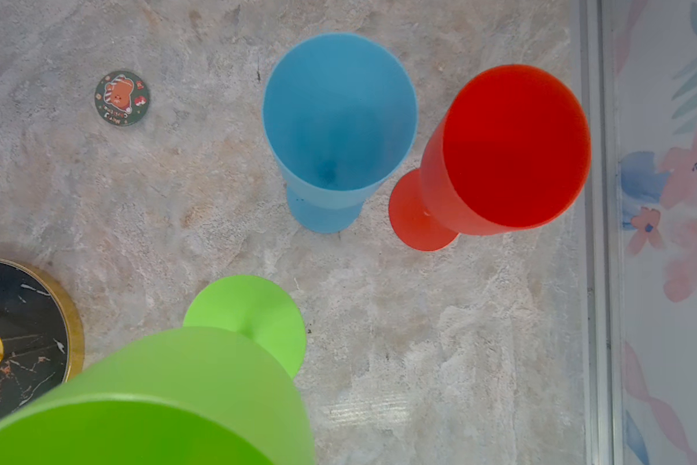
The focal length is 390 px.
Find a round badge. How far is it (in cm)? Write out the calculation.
Pixel: (121, 98)
Edge pixels: (102, 78), (141, 117)
Size in pixels = sqrt((141 - 102)**2 + (117 - 78)**2) = 55 px
True size ~ 5.0 cm
Distance from the camera = focal length * true size / size in pixels = 390 * 5.0 / 55 = 35.5 cm
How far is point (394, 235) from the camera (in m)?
0.381
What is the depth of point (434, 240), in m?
0.380
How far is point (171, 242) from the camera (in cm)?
37.3
